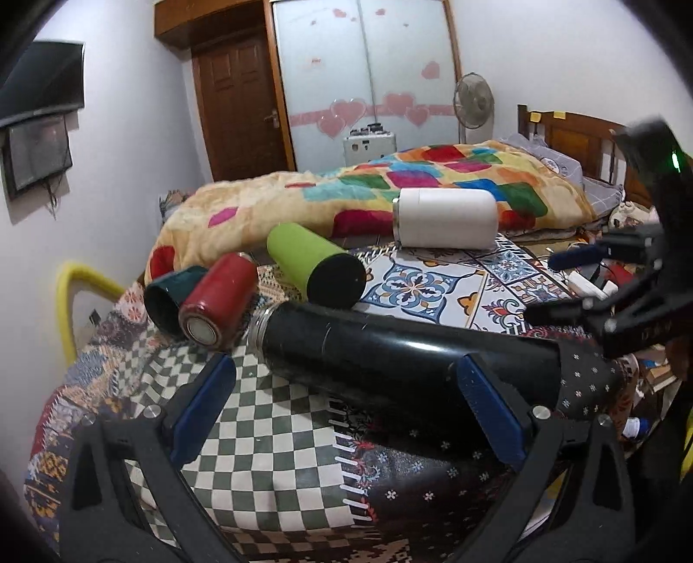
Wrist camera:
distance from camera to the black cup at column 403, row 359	13.3 centimetres
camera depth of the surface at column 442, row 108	183.0 centimetres
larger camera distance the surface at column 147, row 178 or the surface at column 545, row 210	The surface at column 147, row 178
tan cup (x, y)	Not found
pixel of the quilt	column 390, row 190
